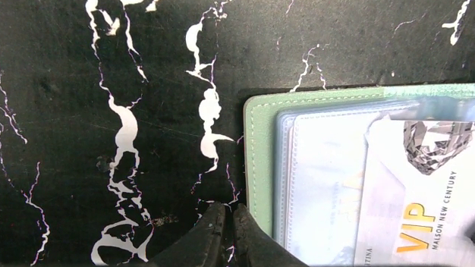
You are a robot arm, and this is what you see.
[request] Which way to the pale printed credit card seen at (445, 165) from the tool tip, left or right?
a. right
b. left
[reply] a. right
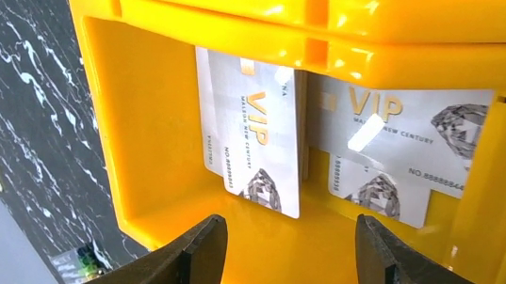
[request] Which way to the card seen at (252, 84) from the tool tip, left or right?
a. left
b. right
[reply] a. left
